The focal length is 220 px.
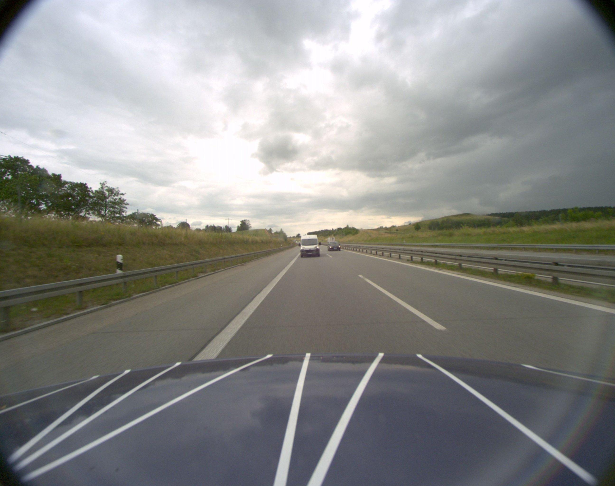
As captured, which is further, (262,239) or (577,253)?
(262,239)

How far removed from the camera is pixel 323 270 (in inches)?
498

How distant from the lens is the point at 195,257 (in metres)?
14.5

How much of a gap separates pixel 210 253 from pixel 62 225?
340 inches

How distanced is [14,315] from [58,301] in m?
1.03

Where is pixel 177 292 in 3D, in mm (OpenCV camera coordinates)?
(-4981, 1793, 8218)

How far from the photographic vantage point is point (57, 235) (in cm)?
828

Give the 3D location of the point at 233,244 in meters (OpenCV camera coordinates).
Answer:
(-8.73, -0.08, 25.08)

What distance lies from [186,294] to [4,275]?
4.31 meters

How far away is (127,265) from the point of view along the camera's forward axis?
9286 millimetres

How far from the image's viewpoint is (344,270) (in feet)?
39.2

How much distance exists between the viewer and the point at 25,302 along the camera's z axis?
4437 millimetres

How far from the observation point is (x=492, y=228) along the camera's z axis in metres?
29.5

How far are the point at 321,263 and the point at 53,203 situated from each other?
4322cm

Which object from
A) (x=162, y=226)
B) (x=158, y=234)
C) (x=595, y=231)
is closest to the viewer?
(x=158, y=234)

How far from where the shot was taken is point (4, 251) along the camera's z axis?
6.40m

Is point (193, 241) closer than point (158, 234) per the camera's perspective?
No

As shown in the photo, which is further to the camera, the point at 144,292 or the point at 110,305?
the point at 144,292

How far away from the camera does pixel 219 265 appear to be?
15.6m

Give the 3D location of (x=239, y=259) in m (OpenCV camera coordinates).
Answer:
(-6.65, 1.34, 20.65)

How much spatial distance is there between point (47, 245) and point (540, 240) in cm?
3516

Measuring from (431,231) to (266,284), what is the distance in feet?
150

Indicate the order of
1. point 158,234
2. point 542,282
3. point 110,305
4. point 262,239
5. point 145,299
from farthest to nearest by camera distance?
point 262,239
point 158,234
point 542,282
point 145,299
point 110,305
